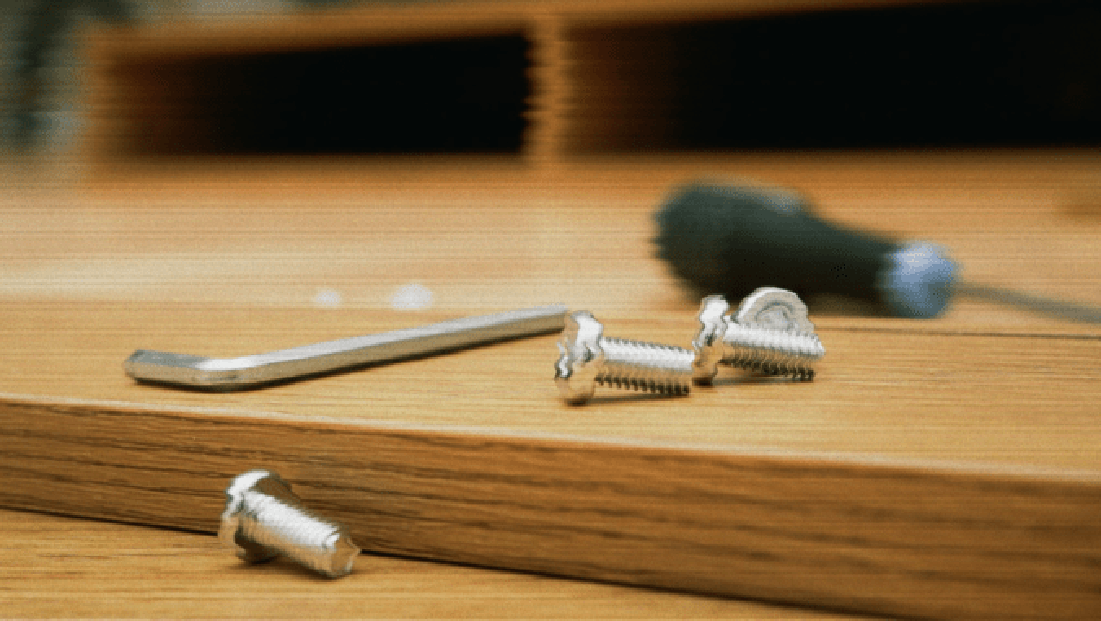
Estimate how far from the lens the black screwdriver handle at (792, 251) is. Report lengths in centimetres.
35.4cm.
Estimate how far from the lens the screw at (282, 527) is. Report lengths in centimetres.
21.3cm.
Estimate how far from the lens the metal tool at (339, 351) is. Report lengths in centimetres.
25.9cm.
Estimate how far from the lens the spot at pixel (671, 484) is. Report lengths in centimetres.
21.1cm.
